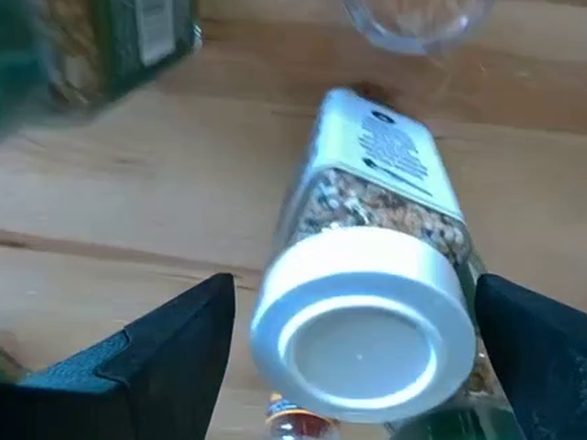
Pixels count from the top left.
**Question:** Between pixel (x=8, y=12) and the white-lidded jar at (x=363, y=331), how far is it? Round it. Tell me briefly.
**Answer:** The distance is about 3 inches.

**Question:** Between pixel (x=201, y=398) and pixel (x=3, y=248), how far is it? Round it. Tell me briefly.
**Answer:** The distance is about 8 inches.

**Question:** Between pixel (x=153, y=362) and pixel (x=458, y=359), how far is it? Round it. Tell me briefly.
**Answer:** The distance is about 2 inches.

**Question:** Between pixel (x=23, y=309) and pixel (x=438, y=76), how far is it? Round it. Tell me briefly.
**Answer:** The distance is about 10 inches.

